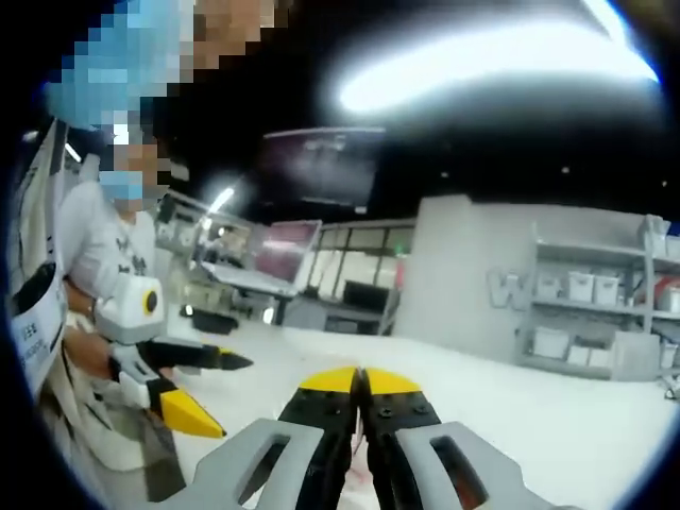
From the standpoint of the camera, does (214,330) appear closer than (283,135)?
Yes

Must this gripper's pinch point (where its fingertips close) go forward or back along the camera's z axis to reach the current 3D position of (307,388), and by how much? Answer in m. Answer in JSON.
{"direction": "back", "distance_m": 0.034}

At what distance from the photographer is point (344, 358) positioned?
581 millimetres

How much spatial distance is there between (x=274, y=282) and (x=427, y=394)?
605 millimetres

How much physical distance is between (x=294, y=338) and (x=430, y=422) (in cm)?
65.9

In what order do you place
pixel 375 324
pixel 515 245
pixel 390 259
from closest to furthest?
1. pixel 515 245
2. pixel 375 324
3. pixel 390 259

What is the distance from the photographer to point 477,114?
168.3 cm

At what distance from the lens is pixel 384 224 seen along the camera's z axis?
4.273m

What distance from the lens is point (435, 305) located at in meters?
2.581

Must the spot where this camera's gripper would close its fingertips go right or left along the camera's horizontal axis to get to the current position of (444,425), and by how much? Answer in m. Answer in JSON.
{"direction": "right", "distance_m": 0.021}

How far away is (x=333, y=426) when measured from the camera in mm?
67

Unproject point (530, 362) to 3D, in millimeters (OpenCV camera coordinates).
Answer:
(1806, 1009, 1572)

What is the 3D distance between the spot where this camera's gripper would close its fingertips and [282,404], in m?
0.227

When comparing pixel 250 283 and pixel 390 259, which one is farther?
pixel 390 259

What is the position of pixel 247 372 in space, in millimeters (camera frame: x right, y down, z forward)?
(-180, 187, 323)

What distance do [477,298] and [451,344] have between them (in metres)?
0.615

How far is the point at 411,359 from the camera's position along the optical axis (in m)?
0.737

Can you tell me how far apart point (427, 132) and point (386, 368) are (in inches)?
100.24

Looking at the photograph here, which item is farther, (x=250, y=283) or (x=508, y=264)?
(x=508, y=264)

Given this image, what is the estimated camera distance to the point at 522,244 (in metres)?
2.037

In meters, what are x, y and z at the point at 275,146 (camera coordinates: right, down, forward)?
(-0.342, -0.525, 0.872)

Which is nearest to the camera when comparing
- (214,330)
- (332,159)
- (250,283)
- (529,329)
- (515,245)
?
(214,330)

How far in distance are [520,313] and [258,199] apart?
8.270 feet

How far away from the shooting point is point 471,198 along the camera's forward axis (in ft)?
8.632

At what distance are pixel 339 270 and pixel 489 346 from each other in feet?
10.827

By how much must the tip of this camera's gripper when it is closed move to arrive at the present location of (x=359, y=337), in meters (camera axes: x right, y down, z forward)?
(0.022, 0.271, 0.827)

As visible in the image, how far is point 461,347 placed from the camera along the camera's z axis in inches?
86.69
